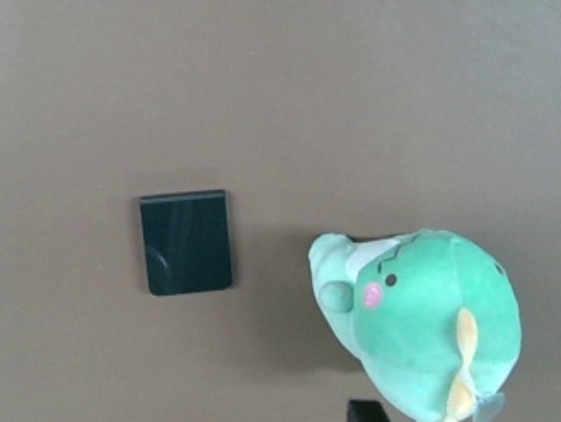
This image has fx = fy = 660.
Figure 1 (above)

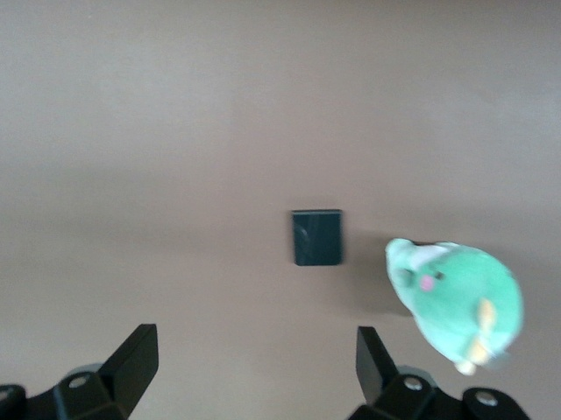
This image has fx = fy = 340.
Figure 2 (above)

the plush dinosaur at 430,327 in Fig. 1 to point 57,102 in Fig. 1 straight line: 0.33 m
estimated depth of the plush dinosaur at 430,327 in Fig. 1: 0.41 m
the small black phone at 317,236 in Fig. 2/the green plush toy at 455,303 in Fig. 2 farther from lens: the small black phone
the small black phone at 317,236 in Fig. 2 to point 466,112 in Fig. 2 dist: 0.26 m
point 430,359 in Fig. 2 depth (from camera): 0.54 m
